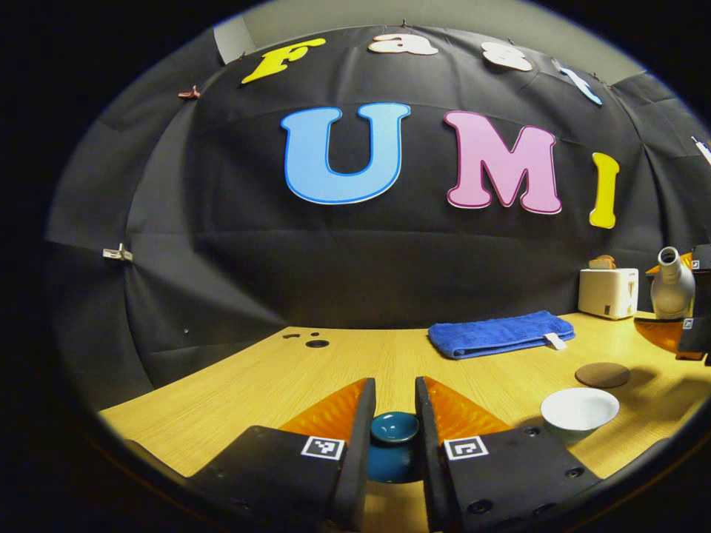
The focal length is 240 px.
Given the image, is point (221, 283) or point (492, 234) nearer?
point (492, 234)

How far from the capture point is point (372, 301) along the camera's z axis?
1.996 ft

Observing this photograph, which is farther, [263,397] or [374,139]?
[374,139]

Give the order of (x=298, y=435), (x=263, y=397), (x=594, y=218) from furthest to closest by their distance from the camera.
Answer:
1. (x=594, y=218)
2. (x=263, y=397)
3. (x=298, y=435)

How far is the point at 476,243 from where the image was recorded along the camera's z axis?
0.543 metres

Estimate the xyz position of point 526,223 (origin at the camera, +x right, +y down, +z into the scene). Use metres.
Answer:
(0.459, -0.140, 0.512)

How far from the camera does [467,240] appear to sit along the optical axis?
54.3cm

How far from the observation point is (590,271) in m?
0.478

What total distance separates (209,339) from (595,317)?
117.6 centimetres

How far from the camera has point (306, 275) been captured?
1.975 feet

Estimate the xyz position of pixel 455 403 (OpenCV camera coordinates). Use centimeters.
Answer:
(4.7, 7.9, 9.3)

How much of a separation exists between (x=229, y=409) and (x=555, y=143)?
999 mm

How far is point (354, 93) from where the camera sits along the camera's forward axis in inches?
19.09

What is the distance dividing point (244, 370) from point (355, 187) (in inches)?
19.27

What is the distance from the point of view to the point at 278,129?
515 mm

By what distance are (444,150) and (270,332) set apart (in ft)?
2.393

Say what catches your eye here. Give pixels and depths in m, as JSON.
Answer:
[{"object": "teacup lid", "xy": [395, 428], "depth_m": 0.087}]

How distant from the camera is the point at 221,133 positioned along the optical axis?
527 millimetres
